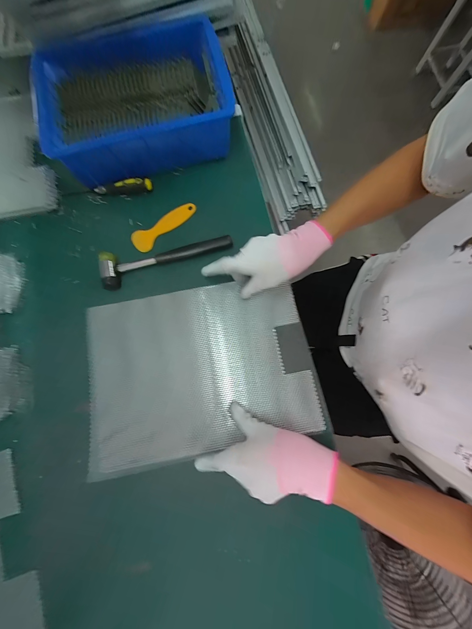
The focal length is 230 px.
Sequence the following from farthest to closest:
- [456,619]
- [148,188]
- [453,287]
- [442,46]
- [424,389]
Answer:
[442,46] > [456,619] > [148,188] > [424,389] > [453,287]

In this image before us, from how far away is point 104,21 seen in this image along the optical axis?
36.6 centimetres

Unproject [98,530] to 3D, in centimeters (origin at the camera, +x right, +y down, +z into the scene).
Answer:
(-25.3, 39.8, 41.8)

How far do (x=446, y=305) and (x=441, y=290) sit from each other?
1.6 cm

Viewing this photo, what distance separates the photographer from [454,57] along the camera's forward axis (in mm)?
1266

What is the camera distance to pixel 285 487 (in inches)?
10.58

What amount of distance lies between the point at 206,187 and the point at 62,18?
31.9 cm

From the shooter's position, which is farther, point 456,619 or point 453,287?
point 456,619

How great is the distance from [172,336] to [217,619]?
22.36 inches

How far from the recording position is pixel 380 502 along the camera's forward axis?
258mm

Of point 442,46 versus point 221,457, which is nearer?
point 221,457

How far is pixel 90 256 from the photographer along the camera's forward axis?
1.274 ft

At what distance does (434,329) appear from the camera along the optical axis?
0.213 meters

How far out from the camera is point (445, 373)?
0.201 m

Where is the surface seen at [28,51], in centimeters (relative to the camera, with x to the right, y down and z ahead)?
(-34.1, -43.1, 37.3)

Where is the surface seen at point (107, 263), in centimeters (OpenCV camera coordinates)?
(-20.6, -8.2, 36.5)

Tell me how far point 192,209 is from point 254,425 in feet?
1.196

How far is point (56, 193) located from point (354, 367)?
65.6cm

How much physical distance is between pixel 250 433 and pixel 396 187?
385mm

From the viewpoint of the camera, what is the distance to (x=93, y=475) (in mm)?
305

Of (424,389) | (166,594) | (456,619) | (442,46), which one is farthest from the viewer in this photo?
(442,46)

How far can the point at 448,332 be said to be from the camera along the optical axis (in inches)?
7.88

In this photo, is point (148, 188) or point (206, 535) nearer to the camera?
point (148, 188)
